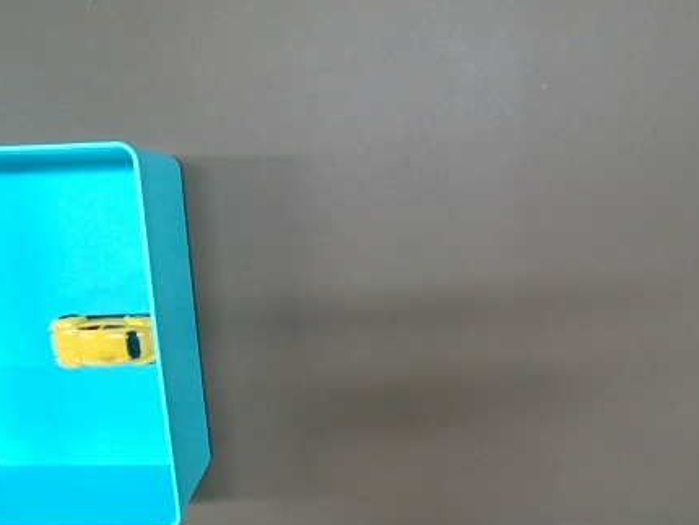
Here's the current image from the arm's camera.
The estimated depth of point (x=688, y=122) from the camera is 51cm.
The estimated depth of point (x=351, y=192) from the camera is 56cm.
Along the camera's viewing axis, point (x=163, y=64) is 57cm out.
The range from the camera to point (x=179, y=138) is 58cm.
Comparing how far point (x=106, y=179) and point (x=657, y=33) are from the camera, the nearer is point (x=657, y=33).
